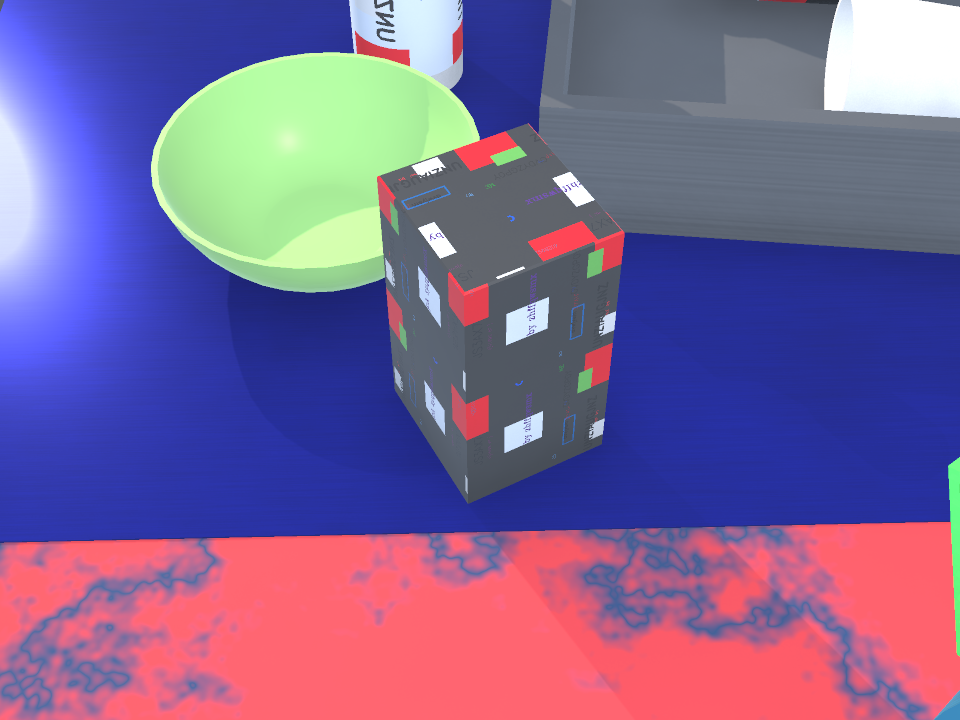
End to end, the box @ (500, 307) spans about 14 cm.
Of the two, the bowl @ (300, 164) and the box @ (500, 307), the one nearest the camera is the box.
